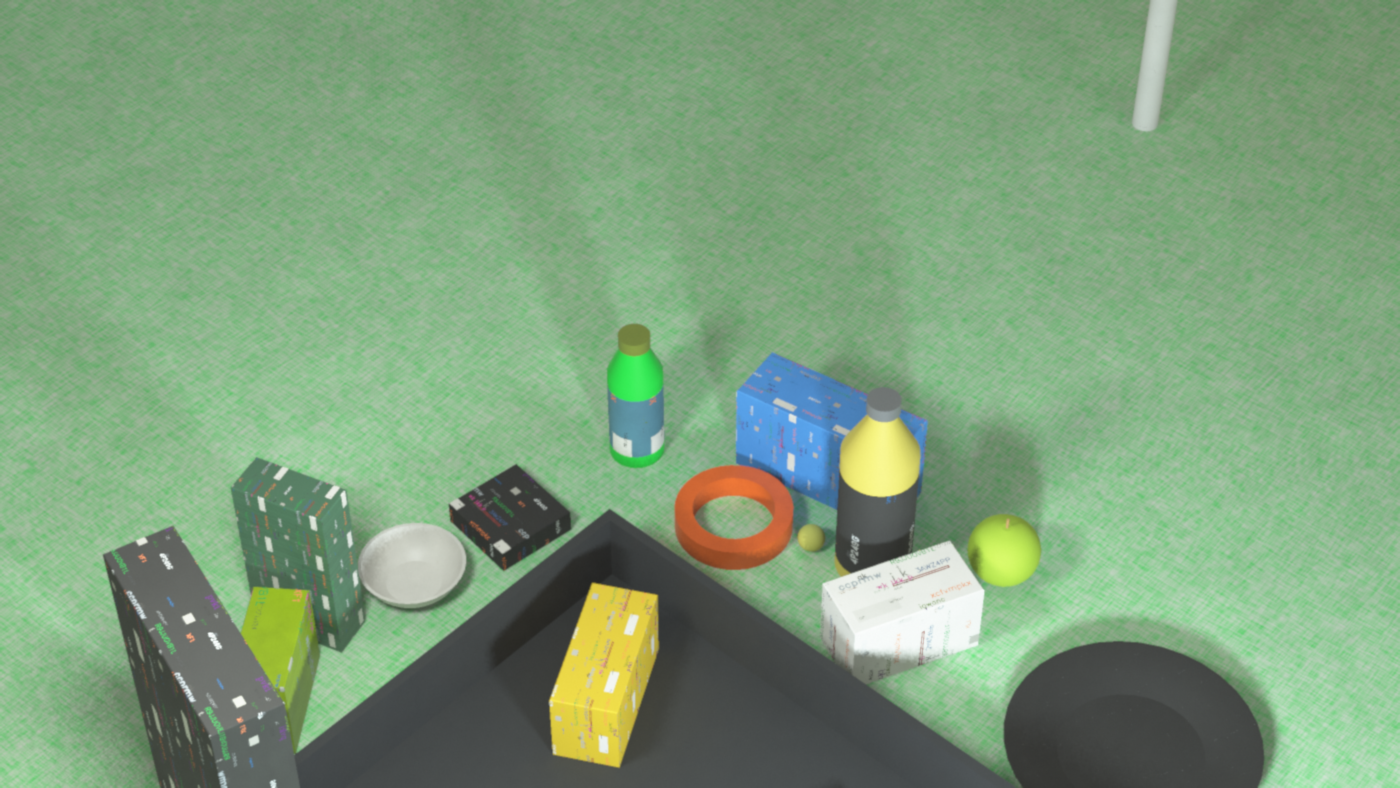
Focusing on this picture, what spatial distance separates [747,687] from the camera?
221.4 cm

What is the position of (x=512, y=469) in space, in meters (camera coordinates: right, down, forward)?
(-0.175, 0.070, 2.370)

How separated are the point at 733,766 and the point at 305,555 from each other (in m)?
0.406

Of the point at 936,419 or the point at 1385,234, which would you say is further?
the point at 1385,234

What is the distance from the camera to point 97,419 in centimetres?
245.3

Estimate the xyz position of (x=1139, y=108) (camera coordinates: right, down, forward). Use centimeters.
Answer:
(47.5, -30.8, 275.1)

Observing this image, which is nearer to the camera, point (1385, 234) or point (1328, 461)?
point (1328, 461)

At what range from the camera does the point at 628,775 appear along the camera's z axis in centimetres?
214.6

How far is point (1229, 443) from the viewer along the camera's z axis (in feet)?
7.969

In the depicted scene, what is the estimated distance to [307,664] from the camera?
219.1 centimetres

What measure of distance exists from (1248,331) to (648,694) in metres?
0.752

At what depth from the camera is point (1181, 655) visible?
7.275 ft

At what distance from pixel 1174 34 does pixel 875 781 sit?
112.0 centimetres

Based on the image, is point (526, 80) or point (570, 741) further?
point (526, 80)

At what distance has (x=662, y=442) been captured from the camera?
94.72 inches

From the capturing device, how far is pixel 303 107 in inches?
110.15

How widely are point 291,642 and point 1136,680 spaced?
72.7cm

